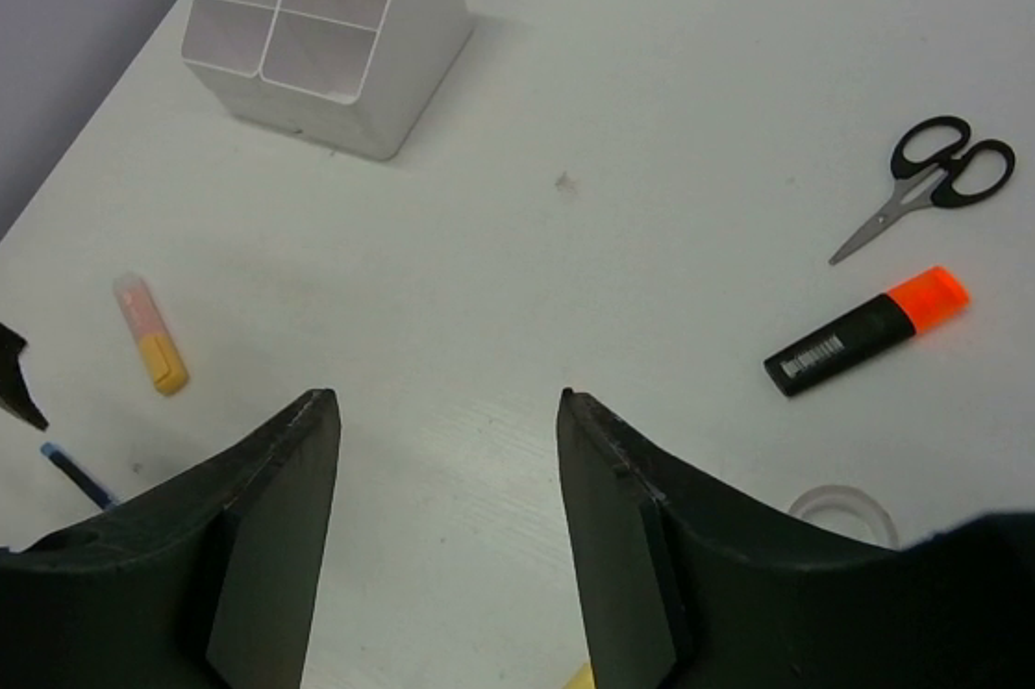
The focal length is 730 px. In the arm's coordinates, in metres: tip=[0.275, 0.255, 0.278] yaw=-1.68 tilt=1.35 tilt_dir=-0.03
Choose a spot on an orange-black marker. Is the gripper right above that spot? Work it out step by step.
Orange-black marker: pixel (928, 299)
Spot straight below the gripper: (611, 577)
Error right in the picture: about 0.179 m
Error up in the picture: about 0.128 m
Picture right, in the arm's axes = (cos(yaw), sin(yaw)) = (cos(-1.68), sin(-1.68)) = (-0.109, -0.994)
Picture up, in the arm's axes = (-sin(yaw), cos(yaw)) = (0.994, -0.109)
Move = error right * picture right + error up * picture up = 0.179 * (-0.109, -0.994) + 0.128 * (0.994, -0.109) = (0.108, -0.192) m
Target = tip + move = (0.275, 0.255) + (0.108, -0.192) = (0.383, 0.063) m
Distance to move = sqrt(0.108^2 + (-0.192)^2) = 0.220 m
Lined up (within 0.02 m)? 0.220 >= 0.02, so no
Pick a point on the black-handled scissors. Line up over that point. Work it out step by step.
Black-handled scissors: pixel (913, 195)
Spot straight below the gripper: (611, 577)
Error right in the picture: about 0.194 m
Error up in the picture: about 0.200 m
Picture right, in the arm's axes = (cos(yaw), sin(yaw)) = (cos(-1.68), sin(-1.68)) = (-0.109, -0.994)
Picture up, in the arm's axes = (-sin(yaw), cos(yaw)) = (0.994, -0.109)
Move = error right * picture right + error up * picture up = 0.194 * (-0.109, -0.994) + 0.200 * (0.994, -0.109) = (0.178, -0.215) m
Target = tip + move = (0.275, 0.255) + (0.178, -0.215) = (0.453, 0.040) m
Distance to move = sqrt(0.178^2 + (-0.215)^2) = 0.279 m
Lined up before the move (within 0.02 m)? 0.279 >= 0.02, so no
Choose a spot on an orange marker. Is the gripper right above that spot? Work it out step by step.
Orange marker: pixel (156, 345)
Spot straight below the gripper: (611, 577)
Error right in the picture: about -0.310 m
Error up in the picture: about 0.169 m
Picture right, in the arm's axes = (cos(yaw), sin(yaw)) = (cos(-1.68), sin(-1.68)) = (-0.109, -0.994)
Picture up, in the arm's axes = (-sin(yaw), cos(yaw)) = (0.994, -0.109)
Move = error right * picture right + error up * picture up = -0.310 * (-0.109, -0.994) + 0.169 * (0.994, -0.109) = (0.202, 0.290) m
Target = tip + move = (0.275, 0.255) + (0.202, 0.290) = (0.477, 0.545) m
Distance to move = sqrt(0.202^2 + 0.290^2) = 0.353 m
Lined up (within 0.02 m)? 0.353 >= 0.02, so no
